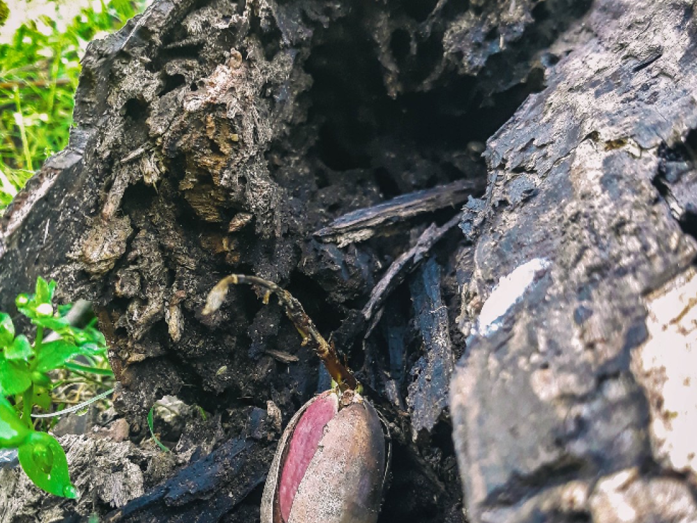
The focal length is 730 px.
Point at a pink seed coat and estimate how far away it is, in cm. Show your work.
Position in the image: (302, 449)
Edges: (281, 517), (329, 391)
Size in pixels = √((329 − 281)² + (517 − 391)²) = 135 px
Real size ≈ 1.9 cm
Distance = focal length × real size ÷ size in pixels = 730 × 1.9 ÷ 135 = 10.3 cm
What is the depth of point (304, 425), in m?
0.105
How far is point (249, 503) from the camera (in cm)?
10.8
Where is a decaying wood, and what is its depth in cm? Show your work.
Position in the image: (396, 212)
Edges: (316, 237), (482, 184)
Size in pixels = √((482 − 316)² + (237 − 184)²) = 174 px
Real size ≈ 3.0 cm
Distance = focal length × real size ÷ size in pixels = 730 × 3.0 ÷ 174 = 12.6 cm
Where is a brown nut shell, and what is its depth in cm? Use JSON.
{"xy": [328, 497], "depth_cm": 9.7}
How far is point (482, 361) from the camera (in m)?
0.076
